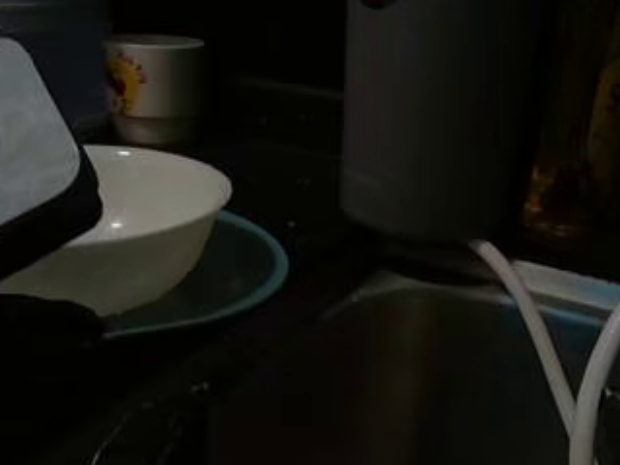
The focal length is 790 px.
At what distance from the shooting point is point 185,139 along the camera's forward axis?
65.8 cm

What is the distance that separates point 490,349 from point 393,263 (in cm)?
8.2

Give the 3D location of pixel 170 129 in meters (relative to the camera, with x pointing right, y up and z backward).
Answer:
(-0.113, 0.083, -0.650)

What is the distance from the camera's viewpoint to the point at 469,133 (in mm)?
452

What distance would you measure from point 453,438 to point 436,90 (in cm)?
21.8

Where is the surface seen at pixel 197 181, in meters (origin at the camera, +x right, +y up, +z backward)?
(-0.061, 0.027, -0.435)

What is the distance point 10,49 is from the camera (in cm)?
17.9

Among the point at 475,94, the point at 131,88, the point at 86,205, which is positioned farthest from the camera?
the point at 131,88

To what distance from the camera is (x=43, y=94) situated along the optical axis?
0.574 feet

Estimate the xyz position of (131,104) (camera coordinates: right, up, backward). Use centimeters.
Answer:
(-14.2, 10.2, -64.1)

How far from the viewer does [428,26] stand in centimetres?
42.8

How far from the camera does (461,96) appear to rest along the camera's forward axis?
0.442m

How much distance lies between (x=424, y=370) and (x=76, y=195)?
344mm

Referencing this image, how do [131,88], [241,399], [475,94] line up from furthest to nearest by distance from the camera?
[131,88] → [475,94] → [241,399]

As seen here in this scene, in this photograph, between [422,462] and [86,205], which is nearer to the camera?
[86,205]

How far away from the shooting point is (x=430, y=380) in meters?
0.480

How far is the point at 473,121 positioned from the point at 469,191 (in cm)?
4.2

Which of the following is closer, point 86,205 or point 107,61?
point 86,205

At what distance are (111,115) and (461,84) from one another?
0.332 metres

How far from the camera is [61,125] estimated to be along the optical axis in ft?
0.566

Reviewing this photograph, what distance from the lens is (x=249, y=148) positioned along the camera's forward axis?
64.4cm

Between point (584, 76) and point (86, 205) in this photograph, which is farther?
point (584, 76)

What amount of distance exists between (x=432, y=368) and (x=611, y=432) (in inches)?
15.08
